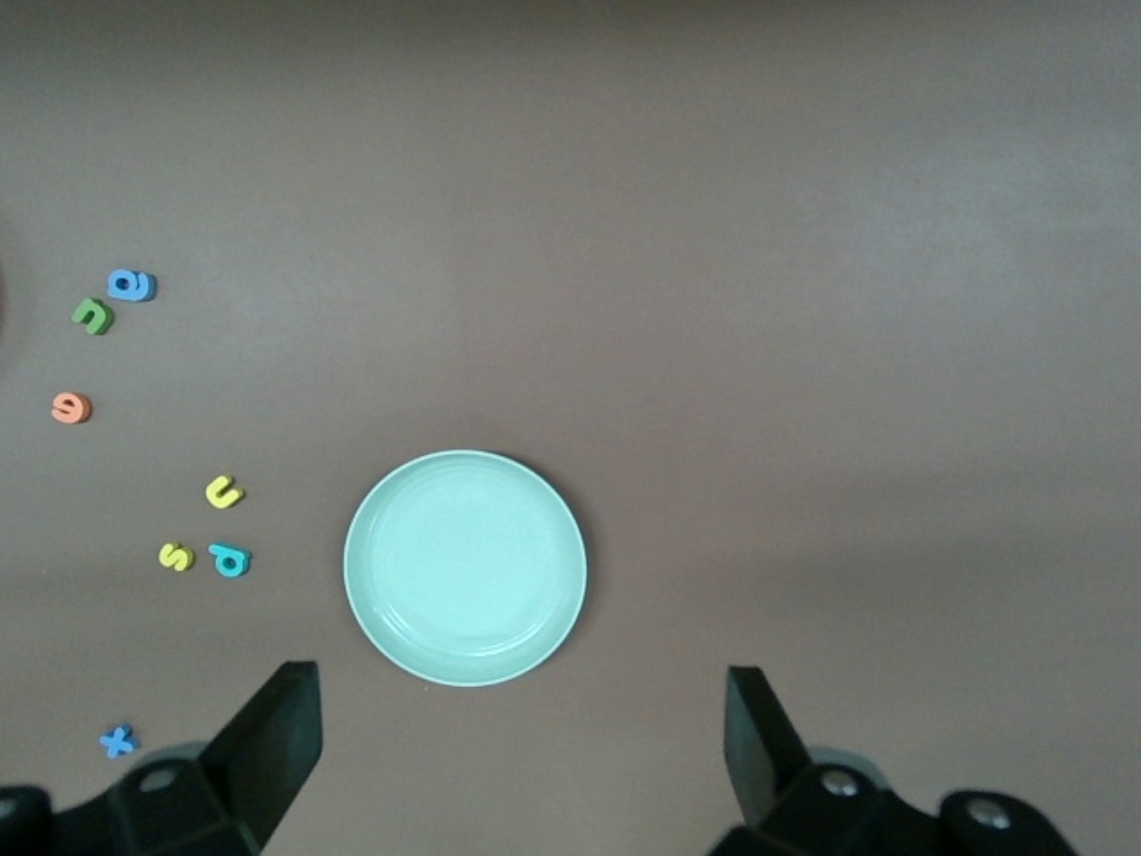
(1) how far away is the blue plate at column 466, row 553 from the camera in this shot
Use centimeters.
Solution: 57.9 centimeters
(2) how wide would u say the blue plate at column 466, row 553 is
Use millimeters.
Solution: 197 millimeters
